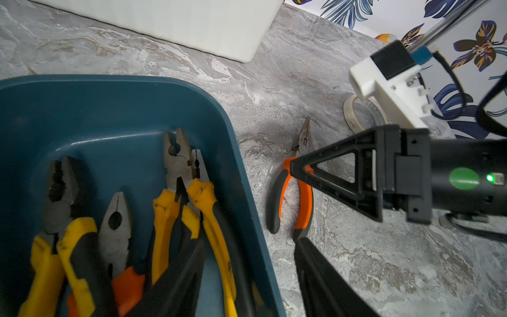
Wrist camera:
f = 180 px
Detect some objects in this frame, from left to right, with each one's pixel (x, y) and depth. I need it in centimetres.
- yellow and black pliers: [66, 245]; 11.9 cm
- blue plastic bin: [115, 125]; 16.5 cm
- yellow and black pliers: [189, 190]; 15.4 cm
- white plastic container: [235, 29]; 22.3 cm
- orange and black pliers: [275, 200]; 20.4 cm
- masking tape roll: [380, 118]; 35.4 cm

